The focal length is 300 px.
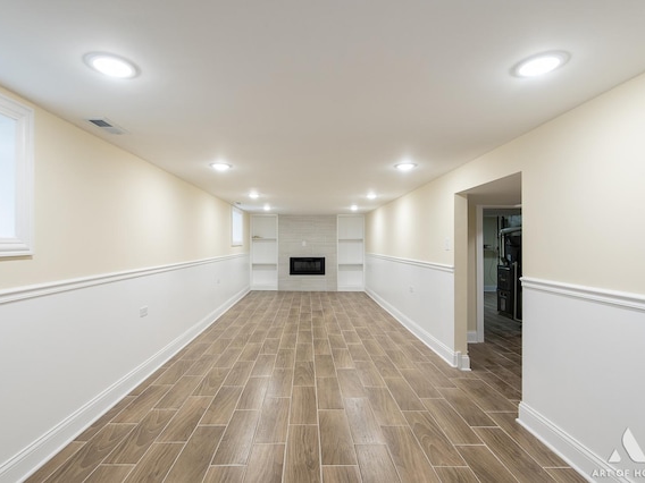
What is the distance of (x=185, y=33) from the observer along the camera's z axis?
117 cm

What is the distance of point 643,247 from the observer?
1.55 m

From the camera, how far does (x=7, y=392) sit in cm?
156

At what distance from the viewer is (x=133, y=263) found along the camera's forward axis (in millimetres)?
2782

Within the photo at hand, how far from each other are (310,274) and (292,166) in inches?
223

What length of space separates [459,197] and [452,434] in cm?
235

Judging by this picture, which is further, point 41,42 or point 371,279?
point 371,279

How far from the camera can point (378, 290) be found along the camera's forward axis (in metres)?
7.00

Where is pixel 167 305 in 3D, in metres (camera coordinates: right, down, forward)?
(-1.83, 0.75, 3.44)

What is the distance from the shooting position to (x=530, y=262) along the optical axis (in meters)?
2.32

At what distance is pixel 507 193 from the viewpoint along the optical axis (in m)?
3.55

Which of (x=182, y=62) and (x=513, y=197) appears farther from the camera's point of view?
(x=513, y=197)

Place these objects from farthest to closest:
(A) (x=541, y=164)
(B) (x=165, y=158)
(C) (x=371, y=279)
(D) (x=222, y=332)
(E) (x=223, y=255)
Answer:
(C) (x=371, y=279)
(E) (x=223, y=255)
(D) (x=222, y=332)
(B) (x=165, y=158)
(A) (x=541, y=164)

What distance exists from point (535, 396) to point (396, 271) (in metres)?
3.39

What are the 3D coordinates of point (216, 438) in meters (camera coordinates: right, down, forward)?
(-0.74, 1.36, 2.03)

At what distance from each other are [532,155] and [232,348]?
12.2 ft

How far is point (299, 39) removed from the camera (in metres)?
1.22

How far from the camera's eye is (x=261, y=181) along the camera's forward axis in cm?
405

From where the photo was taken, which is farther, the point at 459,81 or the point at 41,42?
the point at 459,81

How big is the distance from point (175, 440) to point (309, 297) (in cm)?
563

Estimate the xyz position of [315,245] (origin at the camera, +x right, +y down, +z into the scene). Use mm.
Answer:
(-237, 117, 8638)

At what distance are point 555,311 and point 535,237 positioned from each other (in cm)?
54

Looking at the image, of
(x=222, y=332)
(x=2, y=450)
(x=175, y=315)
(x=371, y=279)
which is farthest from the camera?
(x=371, y=279)
